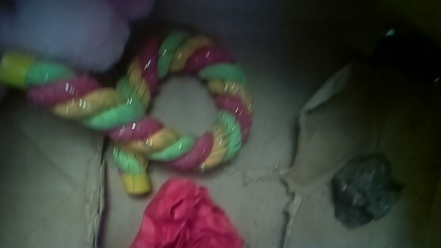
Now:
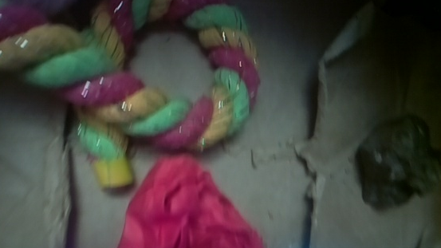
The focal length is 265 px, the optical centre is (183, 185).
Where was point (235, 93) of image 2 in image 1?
[231, 132]
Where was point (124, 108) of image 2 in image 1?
[147, 144]
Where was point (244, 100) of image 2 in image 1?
[238, 137]
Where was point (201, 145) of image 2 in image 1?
[202, 169]
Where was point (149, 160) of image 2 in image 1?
[163, 175]
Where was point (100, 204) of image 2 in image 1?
[125, 204]
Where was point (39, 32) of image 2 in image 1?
[94, 97]
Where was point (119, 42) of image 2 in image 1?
[147, 89]
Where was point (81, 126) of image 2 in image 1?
[115, 149]
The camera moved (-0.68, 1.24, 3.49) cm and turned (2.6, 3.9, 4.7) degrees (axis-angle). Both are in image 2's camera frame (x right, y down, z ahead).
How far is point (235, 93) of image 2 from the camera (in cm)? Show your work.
Match in image 1: (231, 132)
Lens distortion: small
With the camera's turn undone = (231, 132) rotated by (-2.6, -3.9, -4.7) degrees = (208, 142)
Shift in y = 142 - 93 = 49 px
Pixels from centre = 142 - 185 = -43 px
Depth = (focal length × move down - pixels from centre × move ahead) / shift = (265 × 1.24 - (-43) × 3.49) / 49 = (328.6 - (-150.07)) / 49 = 478.67 / 49 = 9.8 cm
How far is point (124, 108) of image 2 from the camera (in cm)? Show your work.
Match in image 1: (147, 144)
Lens distortion: small
With the camera's turn undone = (147, 144) rotated by (-2.6, -3.9, -4.7) degrees = (126, 160)
Shift in y = 160 - 108 = 52 px
Pixels from centre = 160 - 185 = -25 px
Depth = (focal length × move down - pixels from centre × move ahead) / shift = (265 × 1.24 - (-25) × 3.49) / 52 = (328.6 - (-87.25)) / 52 = 415.85 / 52 = 8.0 cm
